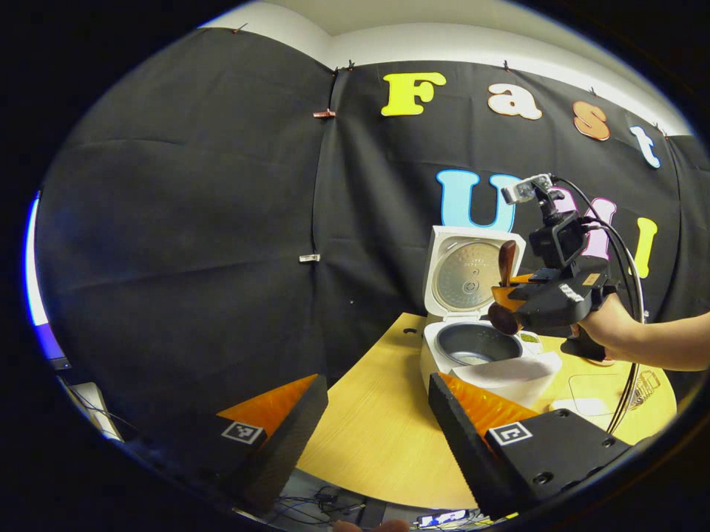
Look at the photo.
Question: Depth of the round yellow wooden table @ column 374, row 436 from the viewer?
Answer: The round yellow wooden table @ column 374, row 436 is at a depth of 323 millimetres.

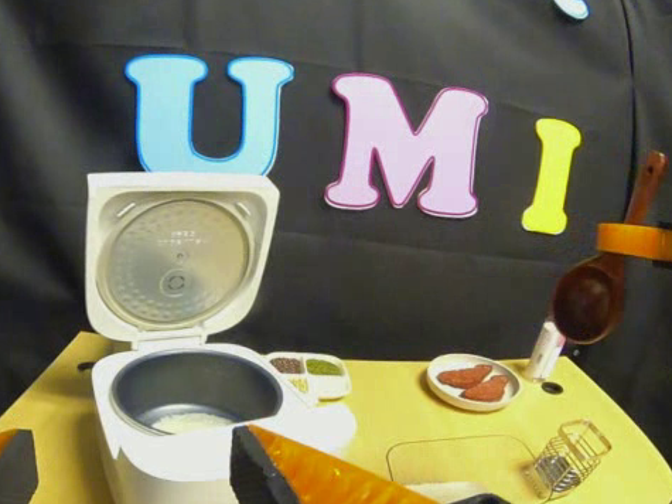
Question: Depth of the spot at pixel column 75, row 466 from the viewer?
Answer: The spot at pixel column 75, row 466 is at a depth of 444 millimetres.

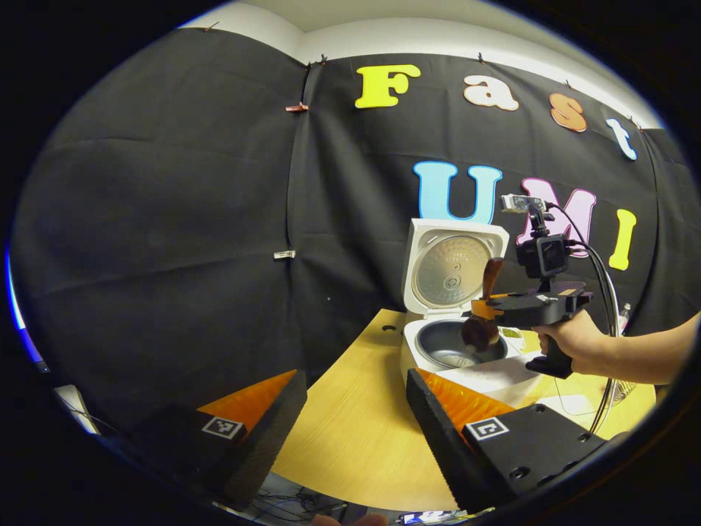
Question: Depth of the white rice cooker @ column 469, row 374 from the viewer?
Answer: The white rice cooker @ column 469, row 374 is at a depth of 287 millimetres.

